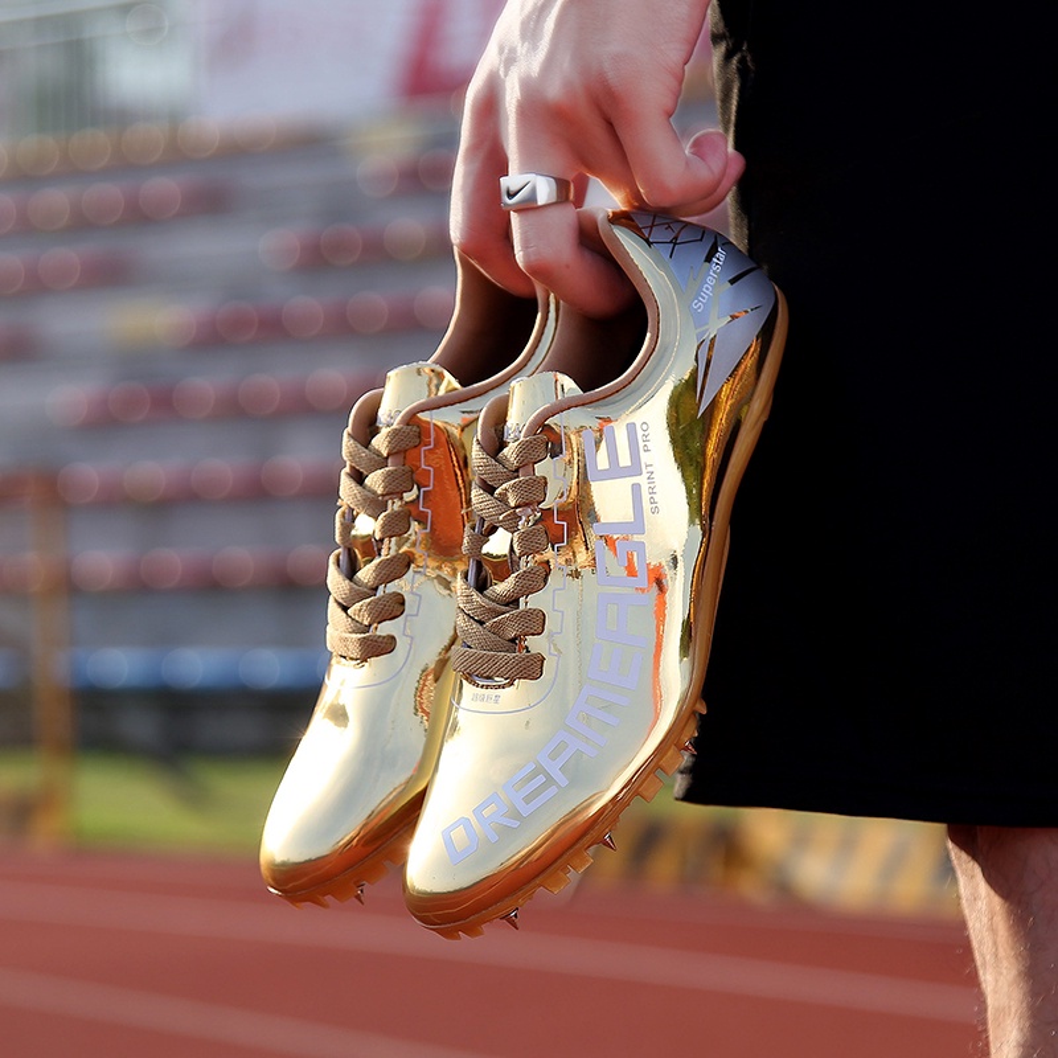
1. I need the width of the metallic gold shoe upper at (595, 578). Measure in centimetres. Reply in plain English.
The width across the metallic gold shoe upper at (595, 578) works out to 8.7 centimetres.
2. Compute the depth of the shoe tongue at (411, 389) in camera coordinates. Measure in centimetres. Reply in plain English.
In this image, the depth of the shoe tongue at (411, 389) is roughly 80.8 centimetres.
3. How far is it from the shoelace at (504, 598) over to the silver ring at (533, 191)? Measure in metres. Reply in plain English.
distance from the shoelace at (504, 598) to the silver ring at (533, 191) is roughly 0.138 metres
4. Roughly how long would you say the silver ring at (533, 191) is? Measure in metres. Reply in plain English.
Tip to tip, the silver ring at (533, 191) measures about 0.024 metres.
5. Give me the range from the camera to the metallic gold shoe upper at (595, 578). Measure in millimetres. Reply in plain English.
The depth of the metallic gold shoe upper at (595, 578) is 759 millimetres.
